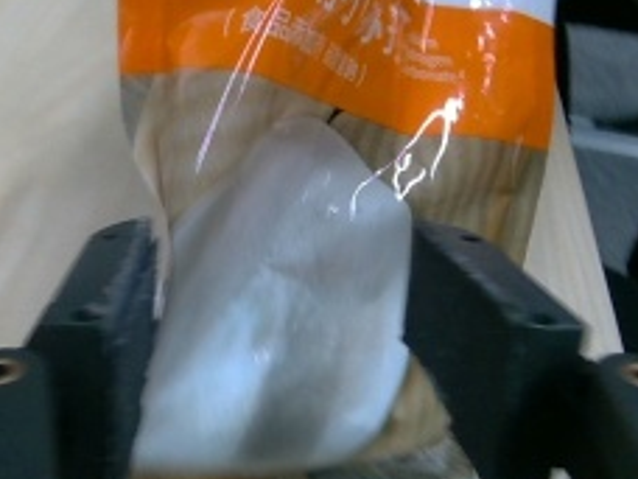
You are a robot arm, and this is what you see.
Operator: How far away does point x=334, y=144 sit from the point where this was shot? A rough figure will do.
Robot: 133 millimetres
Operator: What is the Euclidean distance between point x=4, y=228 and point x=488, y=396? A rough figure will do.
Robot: 204 millimetres
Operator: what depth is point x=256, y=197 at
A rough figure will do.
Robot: 105 millimetres
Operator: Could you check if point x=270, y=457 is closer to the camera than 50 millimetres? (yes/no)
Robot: no
